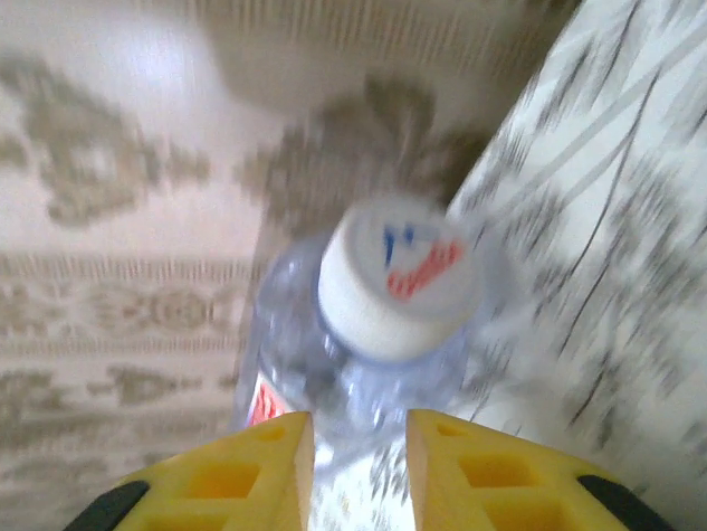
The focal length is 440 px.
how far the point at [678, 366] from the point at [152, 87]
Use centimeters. 11.0 centimeters.
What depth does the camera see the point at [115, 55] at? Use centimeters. 8.6 centimeters.
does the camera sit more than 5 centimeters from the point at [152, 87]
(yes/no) Yes.
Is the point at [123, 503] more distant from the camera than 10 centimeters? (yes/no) No.
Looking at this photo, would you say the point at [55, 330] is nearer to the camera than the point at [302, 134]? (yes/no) No.
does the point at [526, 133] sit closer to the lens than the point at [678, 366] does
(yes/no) No.
